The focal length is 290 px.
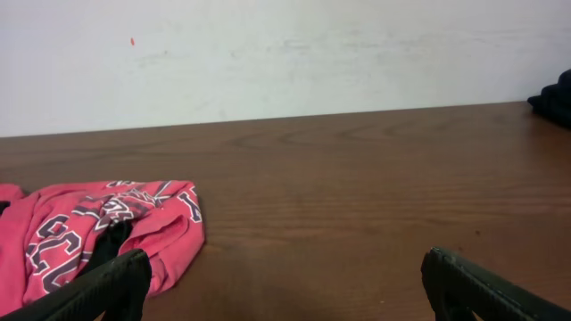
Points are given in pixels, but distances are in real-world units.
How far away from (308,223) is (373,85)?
1.261ft

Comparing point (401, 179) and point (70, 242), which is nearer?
point (70, 242)

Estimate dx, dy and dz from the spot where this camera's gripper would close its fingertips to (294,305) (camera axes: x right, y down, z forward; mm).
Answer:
(7, 97, 166)

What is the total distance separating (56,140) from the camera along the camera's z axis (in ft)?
1.83

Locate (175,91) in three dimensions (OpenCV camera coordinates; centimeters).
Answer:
(-22.3, -13.7, 57.1)

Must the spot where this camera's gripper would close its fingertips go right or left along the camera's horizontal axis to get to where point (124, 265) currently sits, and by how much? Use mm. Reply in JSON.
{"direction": "left", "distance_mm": 45}

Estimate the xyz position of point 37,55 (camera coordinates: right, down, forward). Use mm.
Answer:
(-448, -188, 513)

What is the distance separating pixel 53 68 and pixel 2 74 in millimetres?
90

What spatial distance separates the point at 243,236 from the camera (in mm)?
334

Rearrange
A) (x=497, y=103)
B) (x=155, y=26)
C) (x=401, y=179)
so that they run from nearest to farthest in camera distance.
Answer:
(x=401, y=179) → (x=155, y=26) → (x=497, y=103)

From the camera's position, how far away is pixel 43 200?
32.9 cm

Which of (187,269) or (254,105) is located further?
(254,105)

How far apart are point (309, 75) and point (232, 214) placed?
344 millimetres

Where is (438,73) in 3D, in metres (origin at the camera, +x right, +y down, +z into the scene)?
(0.322, -0.186, 0.616)

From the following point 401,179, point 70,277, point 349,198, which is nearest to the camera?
point 70,277

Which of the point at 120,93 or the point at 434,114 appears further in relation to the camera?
the point at 434,114

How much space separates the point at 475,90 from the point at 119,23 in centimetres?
73.8

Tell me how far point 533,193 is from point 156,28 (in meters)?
0.65

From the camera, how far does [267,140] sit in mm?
536

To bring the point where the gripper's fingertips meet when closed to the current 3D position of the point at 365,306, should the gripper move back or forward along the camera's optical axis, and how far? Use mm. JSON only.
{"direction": "forward", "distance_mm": 164}

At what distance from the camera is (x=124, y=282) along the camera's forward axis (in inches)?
3.16

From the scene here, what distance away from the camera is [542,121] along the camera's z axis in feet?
1.90

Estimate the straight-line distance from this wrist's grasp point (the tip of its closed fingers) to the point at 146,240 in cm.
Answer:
23.7

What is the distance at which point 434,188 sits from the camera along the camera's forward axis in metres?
0.40

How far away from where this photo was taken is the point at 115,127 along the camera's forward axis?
59.4cm

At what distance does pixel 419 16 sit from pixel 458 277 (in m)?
0.61

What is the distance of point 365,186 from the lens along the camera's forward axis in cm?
40.9
